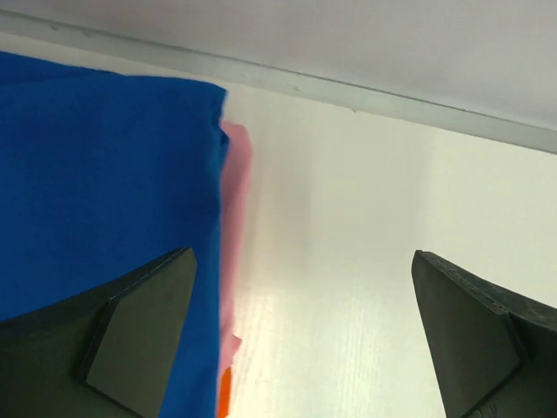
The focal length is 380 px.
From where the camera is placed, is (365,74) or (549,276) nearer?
(365,74)

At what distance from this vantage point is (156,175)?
22.0cm

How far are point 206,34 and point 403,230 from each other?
0.646 feet

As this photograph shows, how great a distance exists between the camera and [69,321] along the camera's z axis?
0.079 meters

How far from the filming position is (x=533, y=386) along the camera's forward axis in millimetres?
66

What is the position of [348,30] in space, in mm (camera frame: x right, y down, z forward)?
(43, -109, 226)

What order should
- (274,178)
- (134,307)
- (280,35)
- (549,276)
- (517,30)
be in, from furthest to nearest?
1. (549,276)
2. (274,178)
3. (280,35)
4. (517,30)
5. (134,307)

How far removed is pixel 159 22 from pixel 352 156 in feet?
0.516

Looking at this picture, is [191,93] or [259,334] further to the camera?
[259,334]

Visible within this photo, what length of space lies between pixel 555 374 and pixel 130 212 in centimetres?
20.7

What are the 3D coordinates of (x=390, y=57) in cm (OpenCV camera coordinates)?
(7.6, -10.2, 24.9)

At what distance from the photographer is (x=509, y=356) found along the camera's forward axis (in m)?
0.074

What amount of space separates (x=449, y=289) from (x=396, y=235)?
0.181m

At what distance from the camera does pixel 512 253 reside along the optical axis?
302 millimetres

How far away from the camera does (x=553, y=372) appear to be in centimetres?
6.0

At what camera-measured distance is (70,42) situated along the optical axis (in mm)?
245

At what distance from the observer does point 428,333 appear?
126mm

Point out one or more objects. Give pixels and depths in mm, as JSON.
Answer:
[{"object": "pink tee", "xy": [238, 174], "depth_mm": 247}, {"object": "blue tee", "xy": [71, 192], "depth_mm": 215}]
